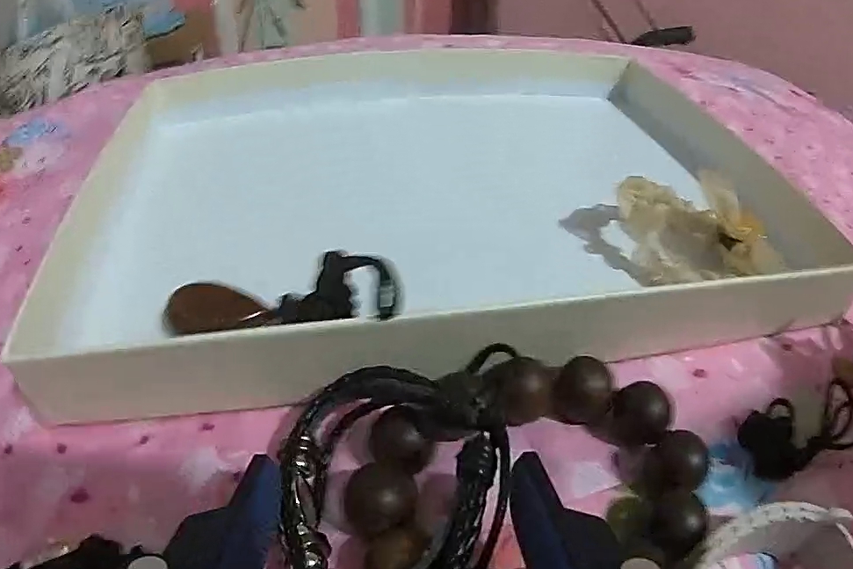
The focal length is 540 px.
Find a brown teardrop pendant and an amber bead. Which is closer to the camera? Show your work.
Brown teardrop pendant: at (206, 307), depth ≈ 18.1 cm
Amber bead: at (382, 497), depth ≈ 12.7 cm
Comparison: 12.7 < 18.1
Answer: amber bead
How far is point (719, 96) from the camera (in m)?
0.36
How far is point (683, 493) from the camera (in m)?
0.12
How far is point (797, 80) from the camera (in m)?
1.05
